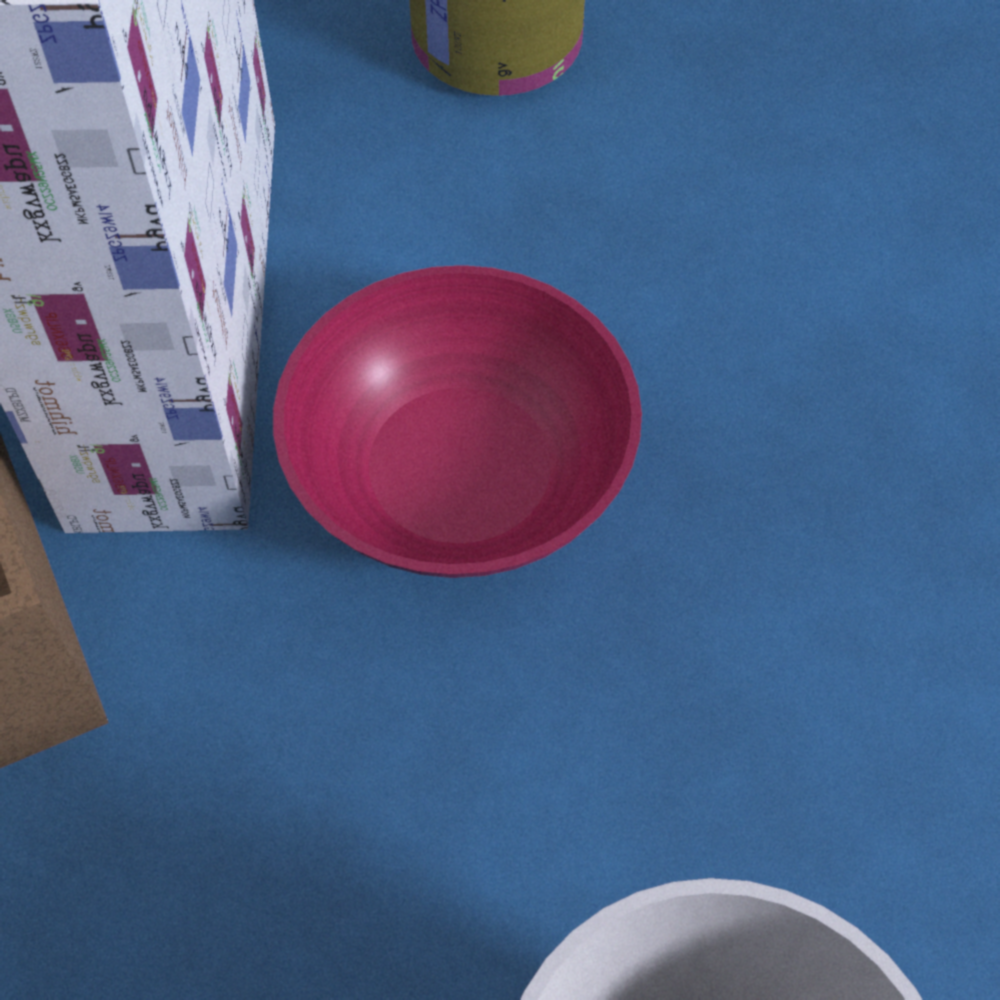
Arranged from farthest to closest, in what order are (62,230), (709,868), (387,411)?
(387,411) > (709,868) > (62,230)

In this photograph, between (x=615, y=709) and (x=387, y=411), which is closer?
(x=615, y=709)

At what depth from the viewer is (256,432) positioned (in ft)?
1.583

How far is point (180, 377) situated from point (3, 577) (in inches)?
3.98

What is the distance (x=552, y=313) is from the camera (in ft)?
1.546

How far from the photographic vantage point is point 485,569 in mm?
421

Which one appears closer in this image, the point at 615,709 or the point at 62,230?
the point at 62,230

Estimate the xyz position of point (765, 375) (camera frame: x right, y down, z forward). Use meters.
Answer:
(0.084, -0.039, 0.493)

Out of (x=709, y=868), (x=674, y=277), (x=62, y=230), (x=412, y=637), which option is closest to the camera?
(x=62, y=230)

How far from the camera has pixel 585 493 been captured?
1.487 ft

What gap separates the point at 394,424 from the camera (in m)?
0.479

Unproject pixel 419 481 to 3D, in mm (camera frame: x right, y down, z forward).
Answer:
(-24, -6, 469)

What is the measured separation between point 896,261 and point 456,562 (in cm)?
18.7

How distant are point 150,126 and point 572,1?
0.233 meters

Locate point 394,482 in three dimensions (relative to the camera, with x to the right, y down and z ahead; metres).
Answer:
(-0.032, -0.005, 0.469)

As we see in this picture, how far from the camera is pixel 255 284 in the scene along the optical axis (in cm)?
49.0

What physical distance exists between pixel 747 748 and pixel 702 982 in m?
0.089

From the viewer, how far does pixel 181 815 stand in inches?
16.56

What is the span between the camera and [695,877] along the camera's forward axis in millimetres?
412

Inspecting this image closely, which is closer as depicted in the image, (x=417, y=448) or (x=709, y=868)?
(x=709, y=868)

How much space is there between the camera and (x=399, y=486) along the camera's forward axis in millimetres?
468

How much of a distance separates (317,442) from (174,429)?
2.17 inches

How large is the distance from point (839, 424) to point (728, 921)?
0.656ft
